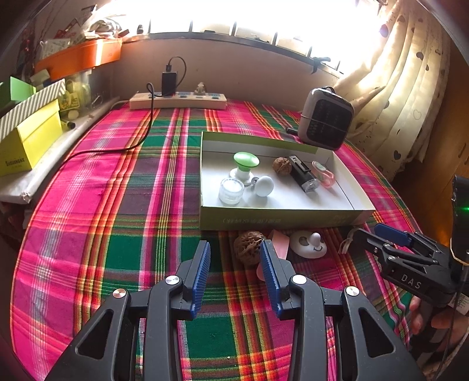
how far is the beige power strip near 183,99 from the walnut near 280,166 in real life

30.9 centimetres.

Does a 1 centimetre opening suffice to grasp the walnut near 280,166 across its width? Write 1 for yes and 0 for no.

0

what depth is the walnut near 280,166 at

24.7 centimetres.

